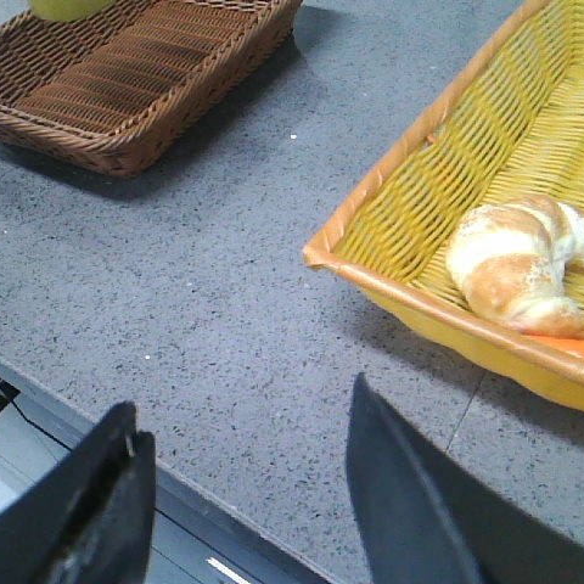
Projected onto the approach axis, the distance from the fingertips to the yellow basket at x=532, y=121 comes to 381 mm.
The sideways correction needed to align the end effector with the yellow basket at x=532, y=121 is 223 mm right.
